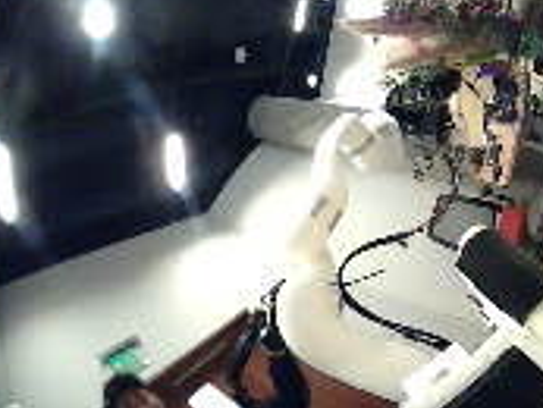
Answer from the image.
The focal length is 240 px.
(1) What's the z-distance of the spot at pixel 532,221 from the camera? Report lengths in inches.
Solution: 51.9
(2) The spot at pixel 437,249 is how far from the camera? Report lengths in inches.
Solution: 70.4
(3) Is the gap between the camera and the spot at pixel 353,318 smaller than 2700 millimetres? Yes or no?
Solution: yes
